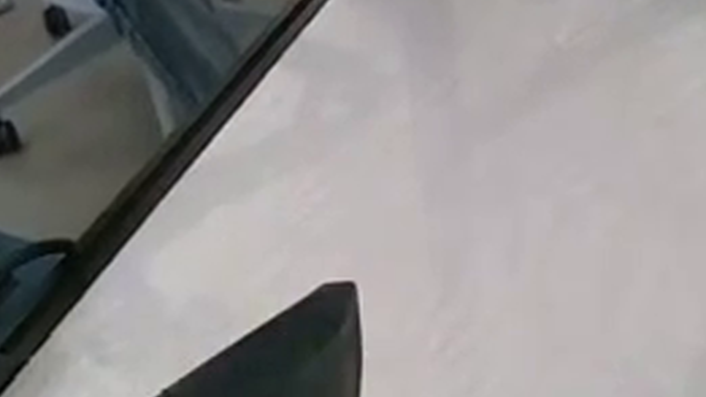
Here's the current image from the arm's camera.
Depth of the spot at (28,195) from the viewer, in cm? Approx. 161.5 centimetres
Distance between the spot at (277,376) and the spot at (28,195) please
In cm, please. Approx. 163.3 centimetres
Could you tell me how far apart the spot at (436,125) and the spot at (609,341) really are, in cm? Approx. 13.8 centimetres
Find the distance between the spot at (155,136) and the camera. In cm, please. Approx. 166.6 centimetres
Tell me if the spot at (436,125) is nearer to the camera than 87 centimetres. Yes
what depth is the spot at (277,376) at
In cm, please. Approx. 7.8 centimetres
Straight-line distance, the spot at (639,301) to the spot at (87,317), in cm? Approx. 21.3 centimetres
